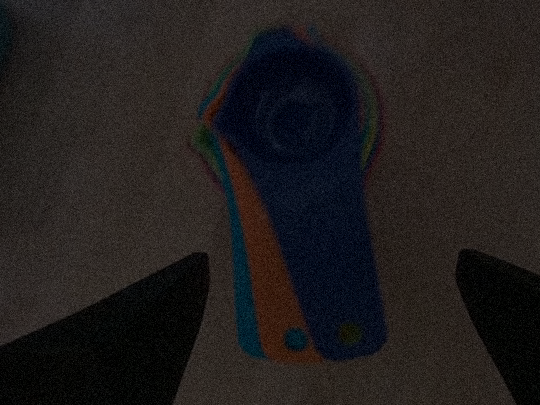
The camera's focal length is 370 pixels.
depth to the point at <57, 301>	235 mm
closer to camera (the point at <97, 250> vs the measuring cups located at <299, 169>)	the measuring cups located at <299, 169>
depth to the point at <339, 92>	146 mm
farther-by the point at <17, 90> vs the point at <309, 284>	128 mm
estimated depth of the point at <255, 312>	143 mm
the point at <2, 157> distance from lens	259 mm
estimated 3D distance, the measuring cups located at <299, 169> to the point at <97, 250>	157 mm
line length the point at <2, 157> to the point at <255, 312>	221 mm
